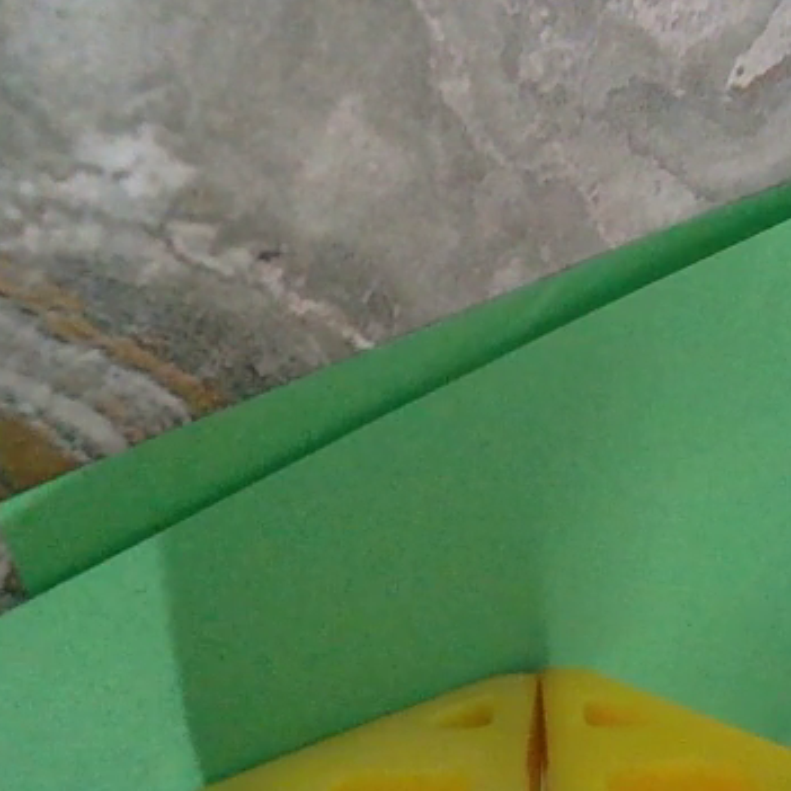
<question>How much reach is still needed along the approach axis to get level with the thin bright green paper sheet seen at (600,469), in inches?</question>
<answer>0.2 in along the approach axis.</answer>
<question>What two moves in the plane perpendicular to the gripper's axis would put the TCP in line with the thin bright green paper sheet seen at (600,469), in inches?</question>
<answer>It's 0.3 in right and 1.1 in up in the gripper's frame.</answer>
